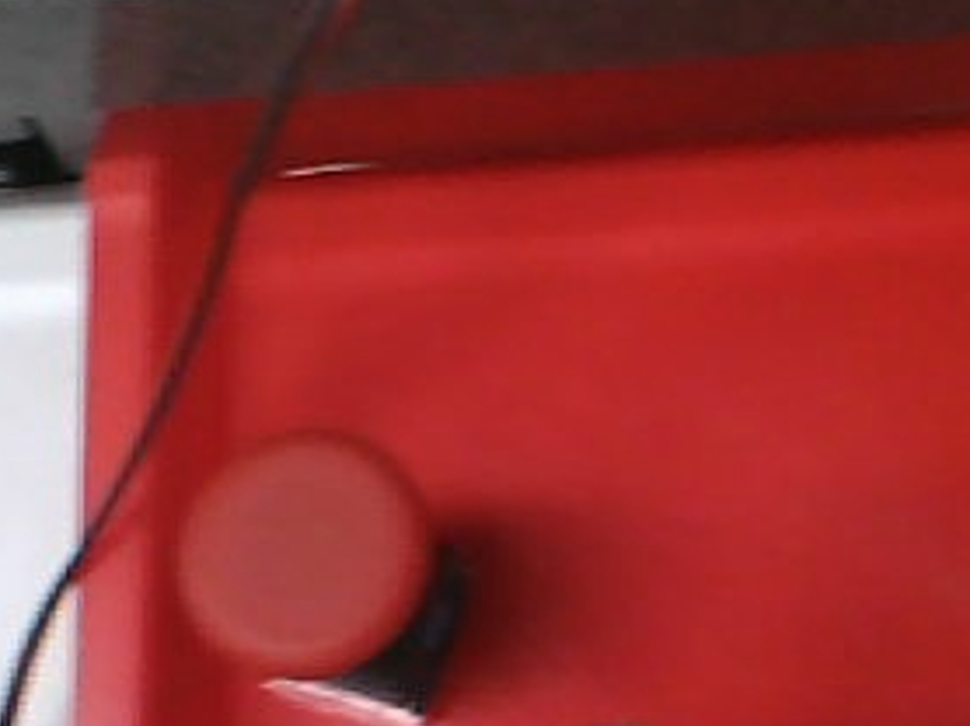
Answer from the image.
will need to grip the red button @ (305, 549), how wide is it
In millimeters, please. 38 millimeters
